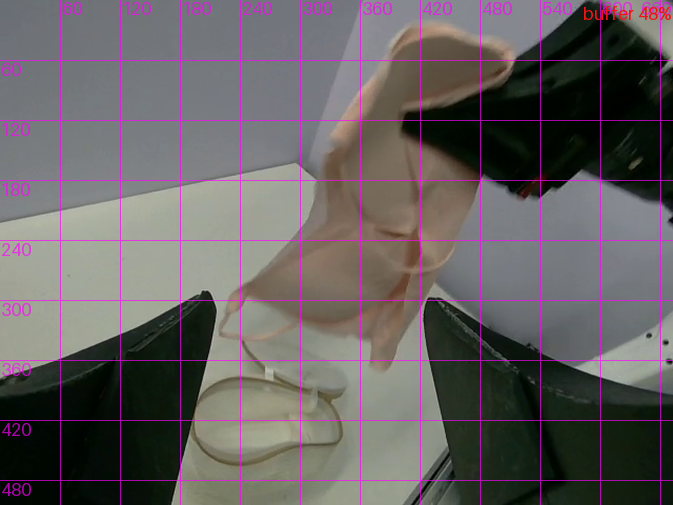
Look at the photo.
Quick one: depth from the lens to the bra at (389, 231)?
Approx. 27.2 centimeters

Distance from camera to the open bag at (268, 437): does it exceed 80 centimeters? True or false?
False

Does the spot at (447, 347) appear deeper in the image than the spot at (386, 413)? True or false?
False

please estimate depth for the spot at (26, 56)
Approx. 52.1 centimeters

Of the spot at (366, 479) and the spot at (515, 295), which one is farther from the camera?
The spot at (515, 295)

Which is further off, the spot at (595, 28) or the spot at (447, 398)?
The spot at (595, 28)

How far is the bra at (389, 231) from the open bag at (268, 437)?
Approx. 31.0 centimeters

